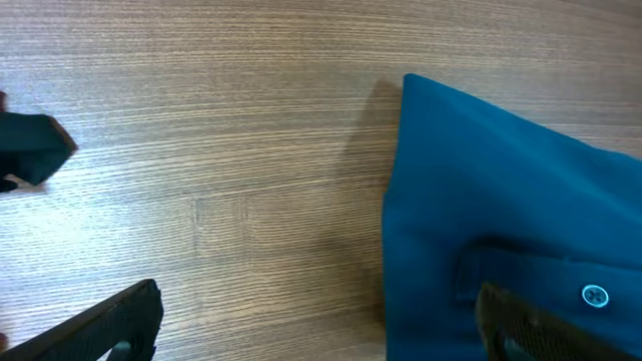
Comparing how far the spot at (478, 315) and the spot at (235, 194) are from the camera, the nearer is the spot at (478, 315).
When the spot at (141, 193) and the spot at (571, 120) are compared by camera distance, the farther is the spot at (571, 120).
The spot at (235, 194) and the spot at (354, 277) sit about 119 mm from each other.
